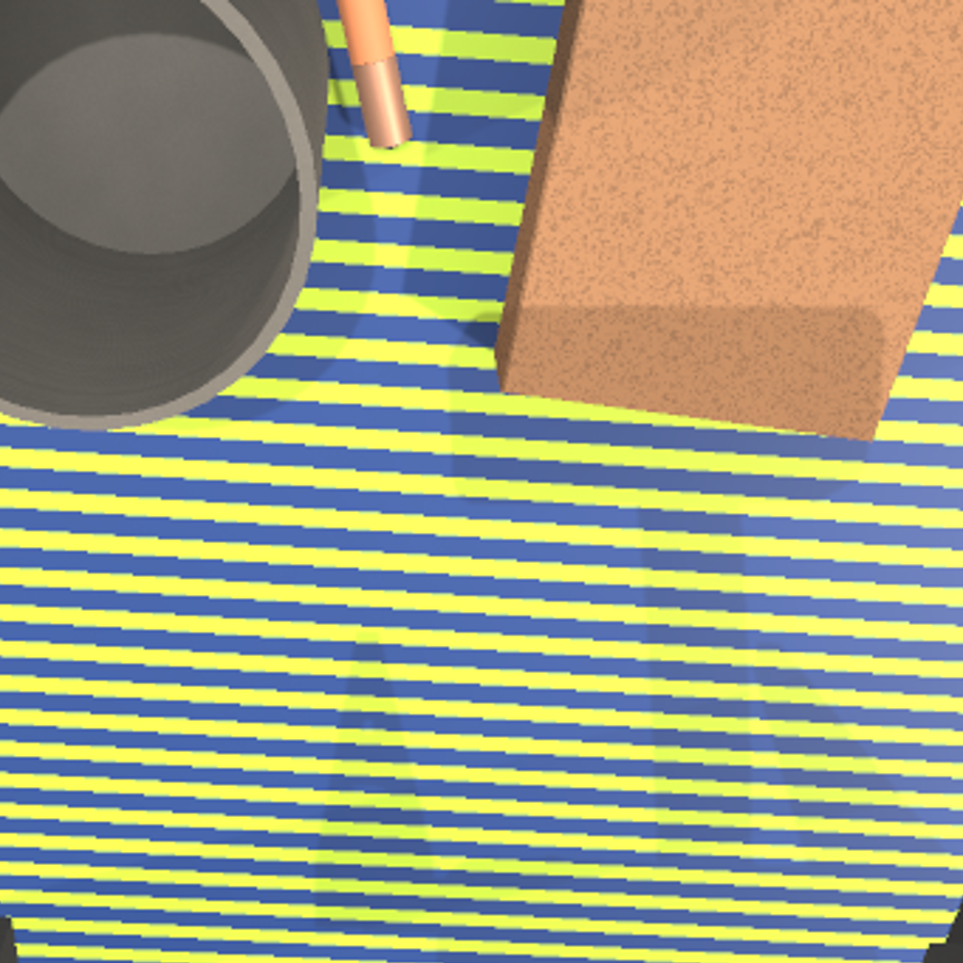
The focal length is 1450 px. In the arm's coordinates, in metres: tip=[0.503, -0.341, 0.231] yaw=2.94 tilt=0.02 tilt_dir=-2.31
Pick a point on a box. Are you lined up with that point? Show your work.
Box: at (746, 201)
Where the gripper would land: (403, 112)
Error right in the image ~ 0.079 m
Error up in the image ~ -0.013 m
Image right, in the arm's axes = (cos(yaw), sin(yaw)) = (cos(2.94), sin(2.94)) = (-0.980, 0.200)
Image up, in the arm's axes = (-sin(yaw), cos(yaw)) = (-0.200, -0.980)
Move = error right * image right + error up * image up = 0.079 * (-0.980, 0.200) + (-0.013) * (-0.200, -0.980) = (-0.075, 0.029) m
Goal = tip + move = (0.503, -0.341) + (-0.075, 0.029) = (0.428, -0.312) m
Length of the move = sqrt((-0.075)**2 + 0.029**2) = 0.080 m
Lined up (within 0.02 m)? 0.080 >= 0.02, so no
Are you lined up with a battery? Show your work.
Battery: at (377, 72)
Where the gripper would land: (403, 112)
Error right in the image ~ -0.007 m
Error up in the image ~ 0.009 m
Image right, in the arm's axes = (cos(yaw), sin(yaw)) = (cos(2.94), sin(2.94)) = (-0.980, 0.200)
Image up, in the arm's axes = (-sin(yaw), cos(yaw)) = (-0.200, -0.980)
Move = error right * image right + error up * image up = -0.007 * (-0.980, 0.200) + 0.009 * (-0.200, -0.980) = (0.005, -0.010) m
Goal = tip + move = (0.503, -0.341) + (0.005, -0.010) = (0.508, -0.351) m
Length of the move = sqrt(0.005**2 + (-0.010)**2) = 0.011 m
Lined up (within 0.02 m)? 0.011 < 0.02, so yes
